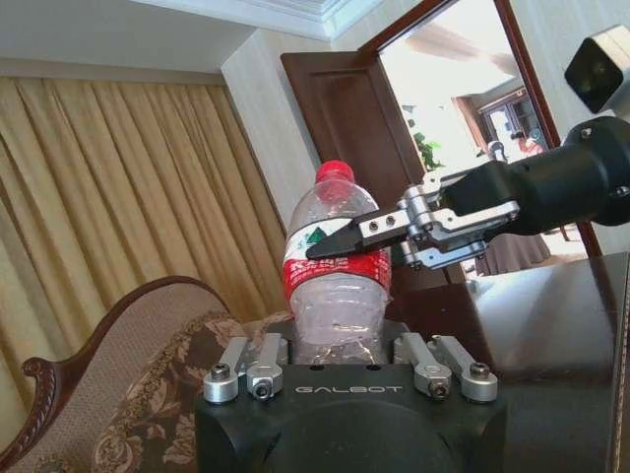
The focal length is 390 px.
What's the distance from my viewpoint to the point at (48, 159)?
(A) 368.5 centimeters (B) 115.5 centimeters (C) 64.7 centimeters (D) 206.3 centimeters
(D) 206.3 centimeters
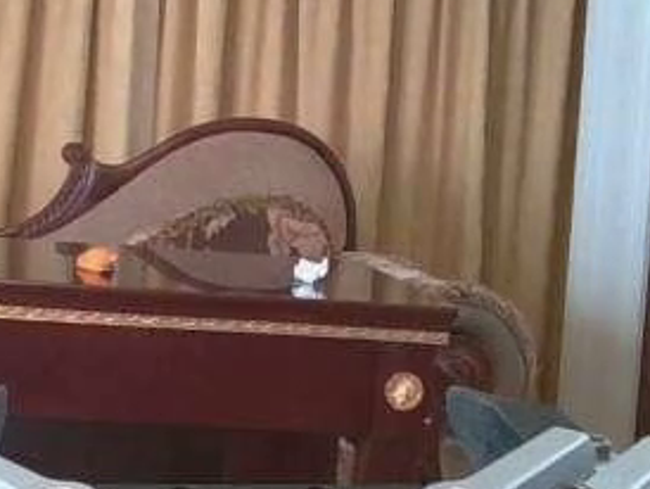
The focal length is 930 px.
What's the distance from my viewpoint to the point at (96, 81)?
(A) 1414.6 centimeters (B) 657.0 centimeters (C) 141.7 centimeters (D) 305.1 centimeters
(D) 305.1 centimeters
